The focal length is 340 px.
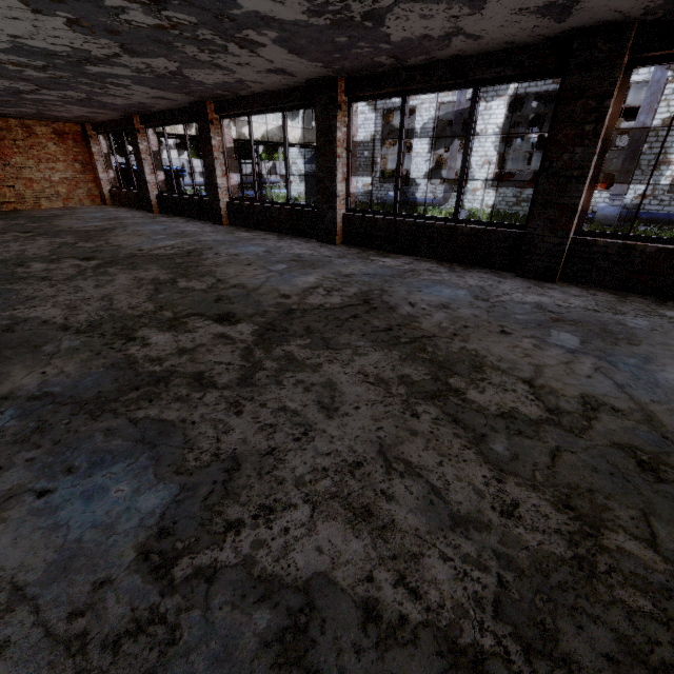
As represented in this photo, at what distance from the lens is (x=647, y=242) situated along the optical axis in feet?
15.7

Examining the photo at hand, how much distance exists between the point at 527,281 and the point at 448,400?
3.85 meters

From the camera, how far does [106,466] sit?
79.7 inches

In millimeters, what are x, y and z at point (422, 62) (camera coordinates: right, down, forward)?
(1431, -4573, 5617)

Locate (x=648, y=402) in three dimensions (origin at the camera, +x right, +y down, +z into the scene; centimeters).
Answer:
(243, 51, 263)

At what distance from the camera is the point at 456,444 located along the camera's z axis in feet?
7.23

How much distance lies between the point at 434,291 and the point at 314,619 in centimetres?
435

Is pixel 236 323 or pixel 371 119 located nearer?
pixel 236 323

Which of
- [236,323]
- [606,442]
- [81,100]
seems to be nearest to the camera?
[606,442]

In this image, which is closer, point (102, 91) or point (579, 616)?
point (579, 616)

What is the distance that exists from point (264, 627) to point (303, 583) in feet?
0.68

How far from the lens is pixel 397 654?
1250 mm

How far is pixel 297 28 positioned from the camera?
4312 mm

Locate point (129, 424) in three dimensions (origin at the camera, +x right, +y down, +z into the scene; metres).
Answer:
(-1.45, 0.61, 2.35)

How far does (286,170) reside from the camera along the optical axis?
848 centimetres

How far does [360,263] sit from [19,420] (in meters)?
5.22

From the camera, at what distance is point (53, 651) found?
1.25 m

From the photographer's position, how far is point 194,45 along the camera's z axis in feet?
16.2

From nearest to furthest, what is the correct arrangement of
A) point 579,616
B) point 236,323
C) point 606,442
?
point 579,616 < point 606,442 < point 236,323

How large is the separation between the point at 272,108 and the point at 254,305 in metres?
6.32

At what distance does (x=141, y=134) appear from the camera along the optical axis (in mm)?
11883

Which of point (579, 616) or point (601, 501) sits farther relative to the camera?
point (601, 501)

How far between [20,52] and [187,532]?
7816 mm
